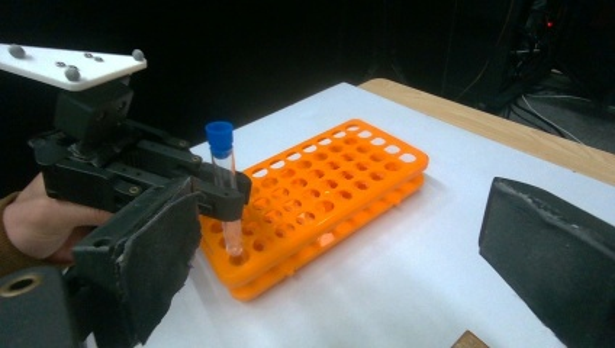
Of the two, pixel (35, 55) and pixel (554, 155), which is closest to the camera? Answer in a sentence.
Of the two, pixel (35, 55) and pixel (554, 155), the one nearest the camera is pixel (35, 55).
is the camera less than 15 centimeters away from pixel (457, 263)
No.
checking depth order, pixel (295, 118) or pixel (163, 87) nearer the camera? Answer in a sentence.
In the comparison between pixel (295, 118) and pixel (163, 87), the closer to the camera is pixel (295, 118).
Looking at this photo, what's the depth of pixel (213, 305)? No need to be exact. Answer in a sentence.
The depth of pixel (213, 305) is 28 centimeters.
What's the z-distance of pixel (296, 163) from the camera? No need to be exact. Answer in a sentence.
Relative to the camera, pixel (296, 163) sits at a depth of 36 centimeters.
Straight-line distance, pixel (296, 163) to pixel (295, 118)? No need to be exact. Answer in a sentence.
In the real scene, pixel (296, 163) and pixel (295, 118) are separated by 20 centimeters, point to point.
